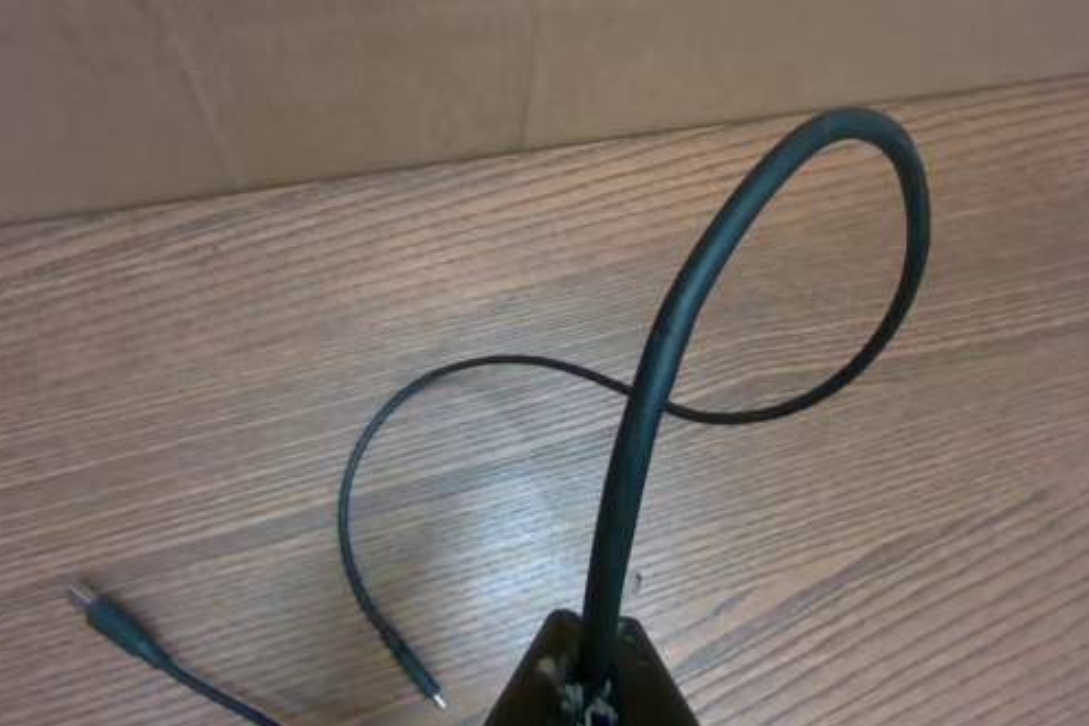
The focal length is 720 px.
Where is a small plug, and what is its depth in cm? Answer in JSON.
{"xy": [108, 617], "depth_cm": 28.9}
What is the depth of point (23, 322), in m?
0.317
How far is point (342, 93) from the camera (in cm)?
31.4
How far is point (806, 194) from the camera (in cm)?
42.2
